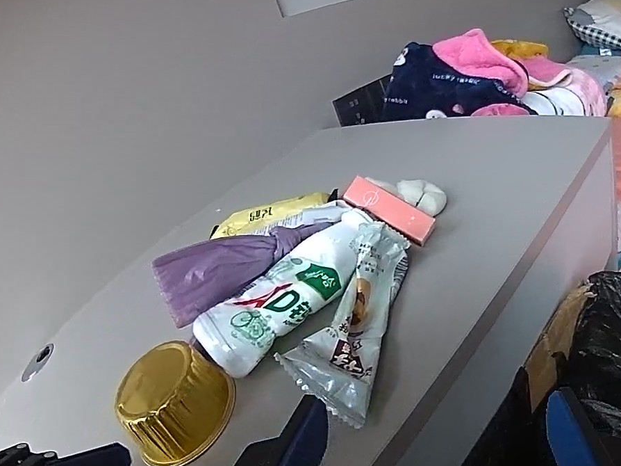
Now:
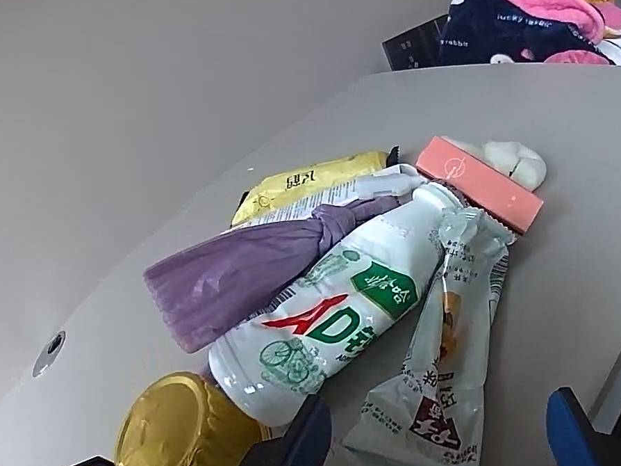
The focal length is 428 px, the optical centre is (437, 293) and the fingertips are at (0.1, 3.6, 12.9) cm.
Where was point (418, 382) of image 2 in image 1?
[336, 331]
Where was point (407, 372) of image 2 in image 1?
[329, 326]
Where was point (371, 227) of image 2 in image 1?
[310, 240]
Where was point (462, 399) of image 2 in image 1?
[365, 343]
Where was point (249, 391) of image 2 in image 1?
[223, 347]
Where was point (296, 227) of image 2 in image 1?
[257, 239]
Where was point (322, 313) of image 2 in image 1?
[274, 294]
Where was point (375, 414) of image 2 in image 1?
[306, 349]
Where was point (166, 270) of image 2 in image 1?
[166, 262]
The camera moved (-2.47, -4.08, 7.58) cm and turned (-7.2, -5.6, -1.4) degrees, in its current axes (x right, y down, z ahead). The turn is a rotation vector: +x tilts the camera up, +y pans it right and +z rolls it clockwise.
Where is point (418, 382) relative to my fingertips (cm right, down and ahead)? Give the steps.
Match in image 1: (336, 331)
Lens distortion: small
Corrected for the turn = (336, 331) rotated by (7.2, 5.6, 1.4) degrees = (379, 275)
Parallax in y = 275 − 382 = -107 px
Pixels from centre = 275 − 293 = -18 px
Depth = (focal length × move down − pixels from centre × move ahead) / parallax = (428 × (-4.08) − (-18) × 7.58) / (-107) = (-1746.24 − (-136.44)) / (-107) = -1609.8 / (-107) = 15.0 cm
Right of the camera = (x − centre x) × depth / focal length = (418 − 437) × 15.0 / 428 = -0.7 cm
Down from the camera = (y − centre y) × depth / focal length = (382 − 293) × 15.0 / 428 = 3.1 cm
Offset = (right, down, depth) − fingertips = (-0.7, 3.1, 15.0) − (0.1, 3.6, 12.9) = (-0.8, -0.5, 2.1) cm
If I closed now, would that point be between the fingertips? no
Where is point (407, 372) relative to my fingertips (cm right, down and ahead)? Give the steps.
Match in image 1: (329, 326)
Lens distortion: small
Corrected for the turn = (329, 326) rotated by (7.2, 5.6, 1.4) degrees = (373, 270)
Parallax in y = 270 − 372 = -102 px
Pixels from centre = 270 − 293 = -23 px
Depth = (focal length × move down − pixels from centre × move ahead) / parallax = (428 × (-4.08) − (-23) × 7.58) / (-102) = (-1746.24 − (-174.34)) / (-102) = -1571.9 / (-102) = 15.4 cm
Right of the camera = (x − centre x) × depth / focal length = (407 − 437) × 15.4 / 428 = -1.1 cm
Down from the camera = (y − centre y) × depth / focal length = (372 − 293) × 15.4 / 428 = 2.8 cm
Offset = (right, down, depth) − fingertips = (-1.1, 2.8, 15.4) − (0.1, 3.6, 12.9) = (-1.2, -0.8, 2.5) cm
If I closed now, would that point be between the fingertips? no
